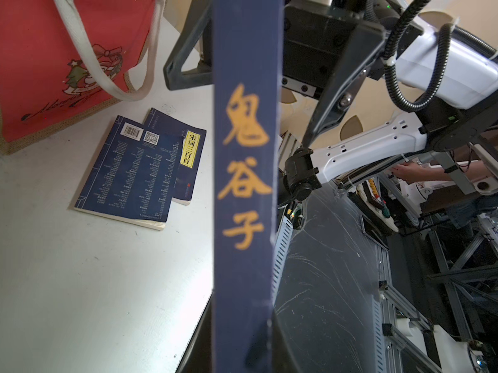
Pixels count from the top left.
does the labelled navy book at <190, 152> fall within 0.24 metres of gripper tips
no
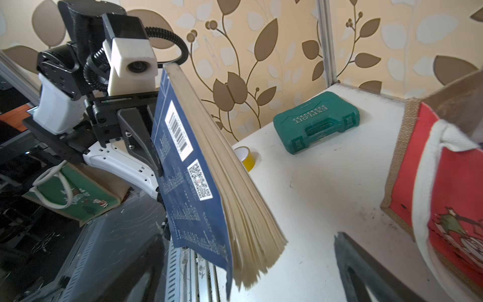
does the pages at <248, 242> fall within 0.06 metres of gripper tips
yes
